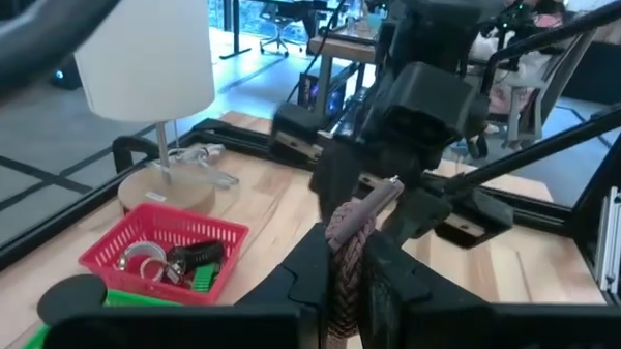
Need depth of the brown strip at (351,250) from the camera.
A) 47 mm
B) 91 mm
B)

Under 300 mm from the camera, pixel (498,272)?
A) Yes
B) No
B)

From this vantage point, how far off is pixel (45,142)?
A) 2275 mm
B) 1069 mm
C) 503 mm
A)

Give me the range from the camera to pixel (425,50).
A) 224 mm
B) 53 mm
C) 110 mm
A)

Camera-to-pixel (448,196) range?
A) 472 mm
B) 64 mm
C) 124 mm
D) 242 mm
D)

Of pixel (257,74) and pixel (126,155), which one is farther from the camera?
A) pixel (126,155)
B) pixel (257,74)
B)

